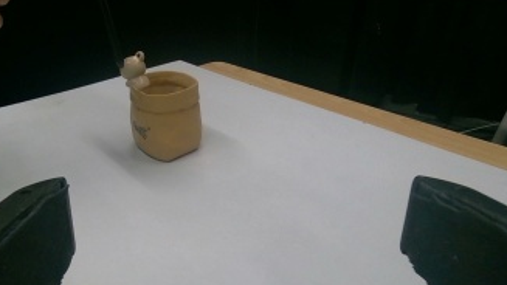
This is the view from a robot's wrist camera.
<question>Width of the cup please. Tell me briefly.</question>
<answer>About 7.3 centimeters across.</answer>
